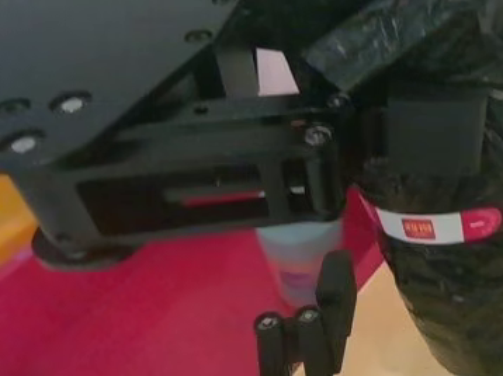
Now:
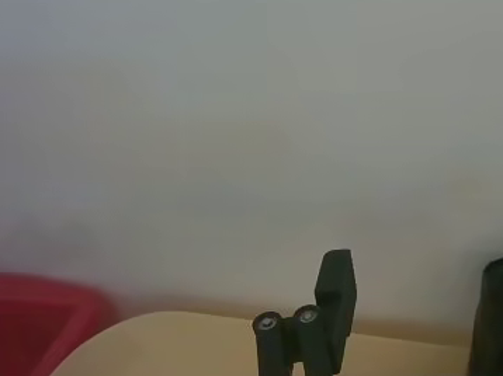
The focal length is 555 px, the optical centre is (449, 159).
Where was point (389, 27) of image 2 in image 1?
out of view
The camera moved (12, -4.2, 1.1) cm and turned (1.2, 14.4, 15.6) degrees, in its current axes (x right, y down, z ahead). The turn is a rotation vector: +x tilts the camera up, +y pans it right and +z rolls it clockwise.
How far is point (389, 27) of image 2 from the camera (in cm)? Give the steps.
In image 1: out of view, so can't triangulate
Depth by eye ≈ 18.0 cm
